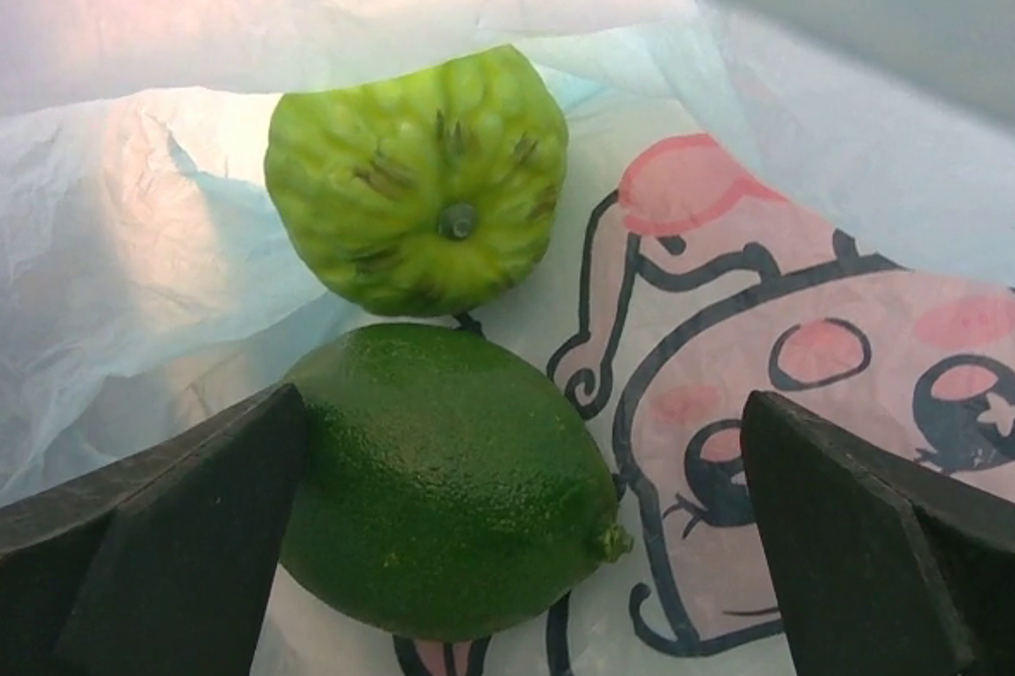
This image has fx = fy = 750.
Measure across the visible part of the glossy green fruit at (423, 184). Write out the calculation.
Physical span ~ 5.4 cm
Endpoints: (399, 78), (452, 313)
Span in pixels = sqrt((452 - 399)**2 + (313 - 78)**2) = 241 px
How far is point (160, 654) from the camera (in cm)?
9.2
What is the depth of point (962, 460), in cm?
15.6
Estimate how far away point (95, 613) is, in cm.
7.8
